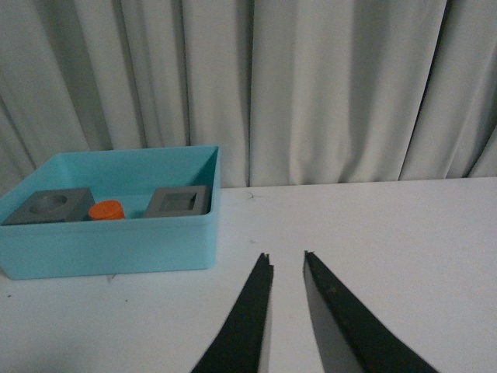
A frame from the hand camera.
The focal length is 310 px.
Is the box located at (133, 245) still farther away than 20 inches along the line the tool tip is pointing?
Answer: No.
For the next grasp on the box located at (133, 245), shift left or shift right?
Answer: Left.
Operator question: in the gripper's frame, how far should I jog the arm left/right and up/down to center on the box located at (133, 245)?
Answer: 6.4 inches to the left and 8.0 inches down.
